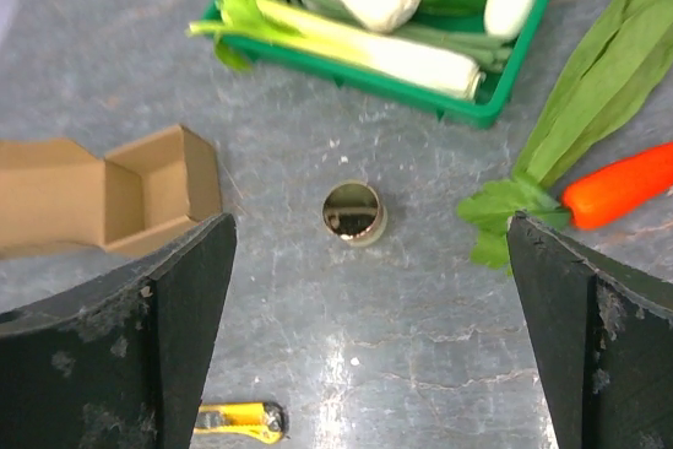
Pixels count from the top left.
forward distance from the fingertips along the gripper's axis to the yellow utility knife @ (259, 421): 17 millimetres
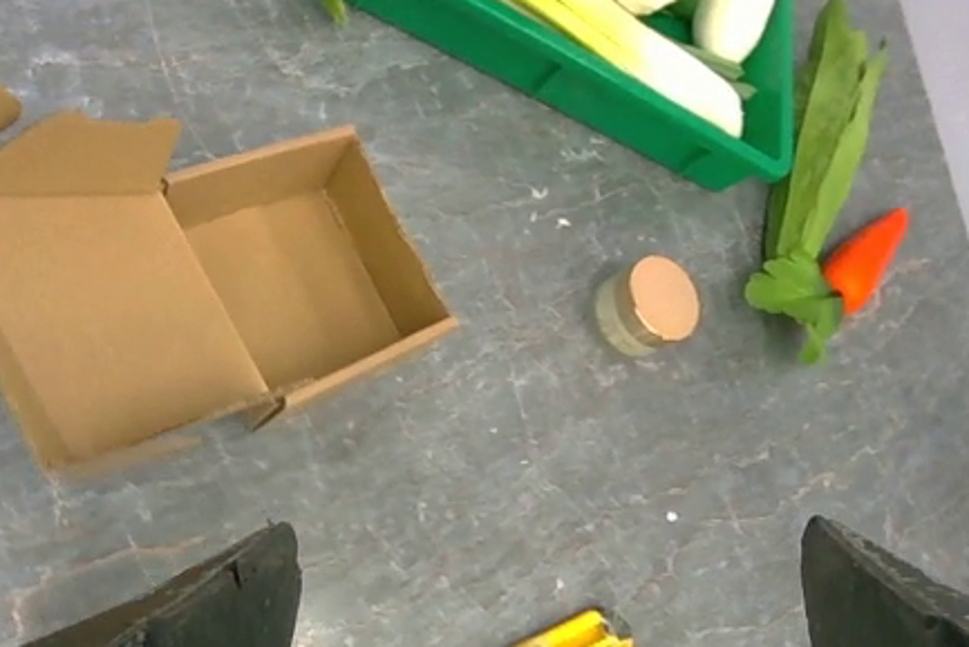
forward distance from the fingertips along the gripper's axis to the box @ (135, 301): 173 millimetres
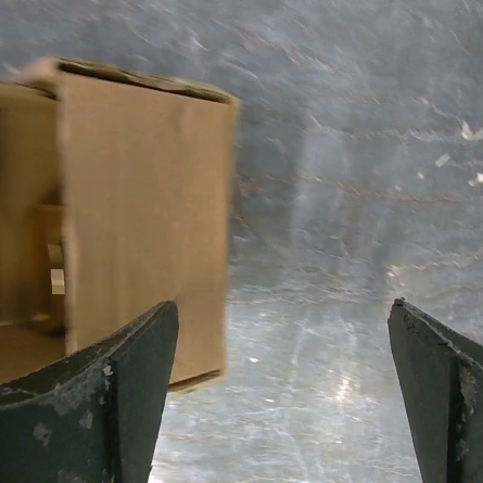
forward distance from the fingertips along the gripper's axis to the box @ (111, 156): 35 millimetres
